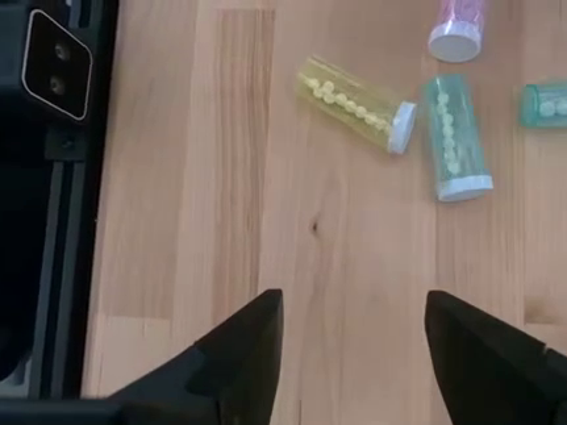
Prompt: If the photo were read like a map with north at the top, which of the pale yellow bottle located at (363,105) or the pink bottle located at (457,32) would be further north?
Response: the pink bottle

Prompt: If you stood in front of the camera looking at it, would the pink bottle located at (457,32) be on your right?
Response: no

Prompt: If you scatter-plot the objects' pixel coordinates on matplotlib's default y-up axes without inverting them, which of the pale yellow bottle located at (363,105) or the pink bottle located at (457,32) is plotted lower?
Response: the pink bottle

